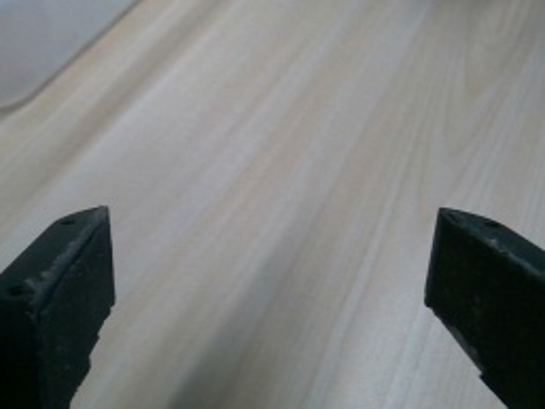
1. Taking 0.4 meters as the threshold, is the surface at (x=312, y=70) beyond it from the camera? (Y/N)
N
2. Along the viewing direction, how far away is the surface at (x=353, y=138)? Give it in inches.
Roughly 7.7 inches.
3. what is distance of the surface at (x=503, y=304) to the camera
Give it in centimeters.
About 8.0 centimeters.
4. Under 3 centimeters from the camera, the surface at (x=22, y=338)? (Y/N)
N
